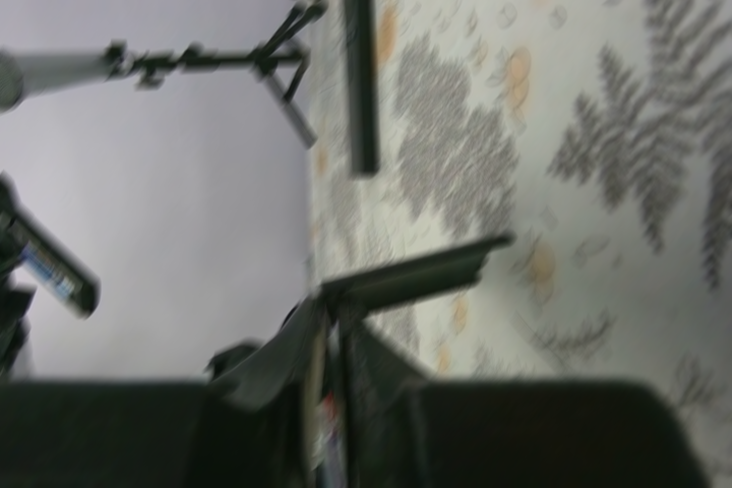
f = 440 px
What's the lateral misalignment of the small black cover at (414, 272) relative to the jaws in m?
Right by 0.030 meters.

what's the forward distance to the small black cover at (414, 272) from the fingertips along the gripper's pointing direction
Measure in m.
0.010 meters.

